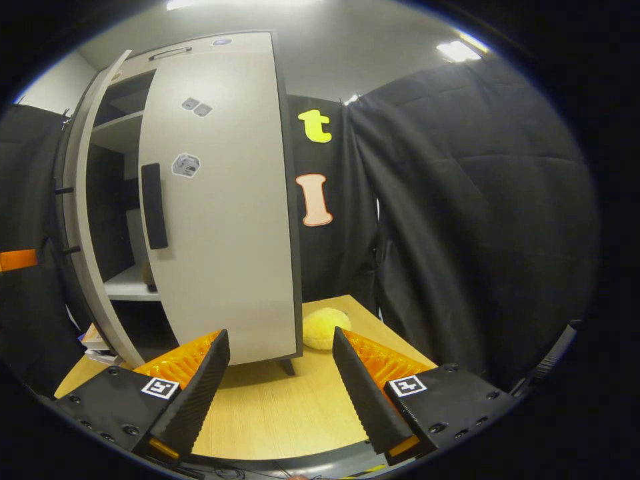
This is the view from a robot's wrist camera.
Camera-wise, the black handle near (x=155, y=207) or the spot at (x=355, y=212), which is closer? black handle near (x=155, y=207)
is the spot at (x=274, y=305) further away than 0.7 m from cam Nope.
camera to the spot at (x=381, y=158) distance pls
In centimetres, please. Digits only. 106.4
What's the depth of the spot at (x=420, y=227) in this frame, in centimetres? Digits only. 91.2
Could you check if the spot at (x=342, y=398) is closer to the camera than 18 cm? Nope.
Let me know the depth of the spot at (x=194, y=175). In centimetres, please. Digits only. 25.8
